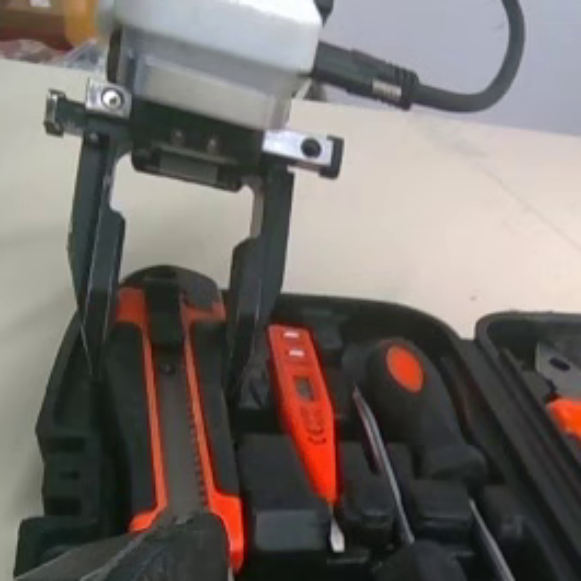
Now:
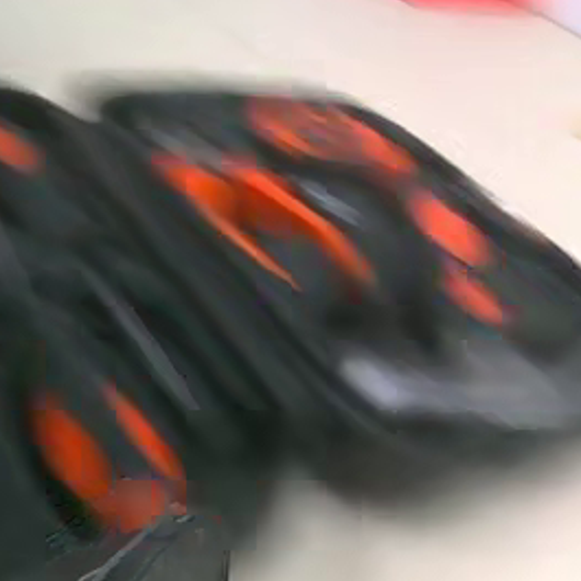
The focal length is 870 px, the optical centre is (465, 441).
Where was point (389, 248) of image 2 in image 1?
out of view
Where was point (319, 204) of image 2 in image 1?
out of view
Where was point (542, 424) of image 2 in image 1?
out of view
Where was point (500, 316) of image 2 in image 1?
out of view
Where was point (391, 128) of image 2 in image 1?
out of view
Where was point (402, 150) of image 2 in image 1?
out of view
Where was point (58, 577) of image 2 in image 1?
on the gripper
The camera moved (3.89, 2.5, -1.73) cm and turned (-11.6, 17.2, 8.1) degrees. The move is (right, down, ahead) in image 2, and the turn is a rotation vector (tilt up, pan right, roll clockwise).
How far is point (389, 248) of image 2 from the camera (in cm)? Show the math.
Same point in image 1: out of view, so can't triangulate
Estimated depth ~ 34.5 cm
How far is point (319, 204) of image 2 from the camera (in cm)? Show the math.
Same point in image 1: out of view, so can't triangulate
Estimated depth ~ 35.5 cm
